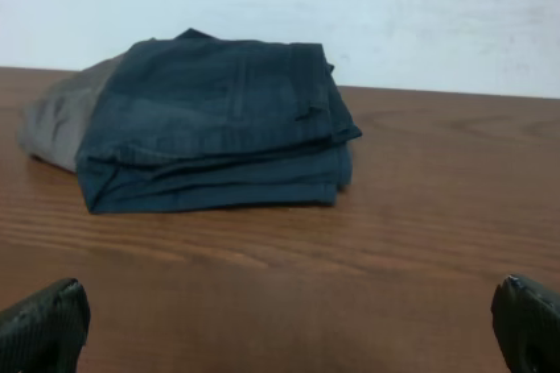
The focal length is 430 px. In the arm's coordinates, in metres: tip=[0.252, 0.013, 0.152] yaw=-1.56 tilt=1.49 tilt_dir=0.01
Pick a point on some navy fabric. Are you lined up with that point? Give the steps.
Navy fabric: at (219, 129)
Going straight down, the gripper lands: below the picture
Error right in the picture ≈ -0.059 m
Error up in the picture ≈ 0.272 m
Picture right, in the arm's axes = (cos(yaw), sin(yaw)) = (cos(-1.56), sin(-1.56)) = (0.011, -1.000)
Picture up, in the arm's axes = (-sin(yaw), cos(yaw)) = (1.000, 0.011)
Move = error right * picture right + error up * picture up = -0.059 * (0.011, -1.000) + 0.272 * (1.000, 0.011) = (0.271, 0.062) m
New position = tip + move = (0.252, 0.013) + (0.271, 0.062) = (0.523, 0.075) m
Distance to move = sqrt(0.271^2 + 0.062^2) = 0.278 m
Lined up (within 0.02 m)? 0.278 >= 0.02, so no
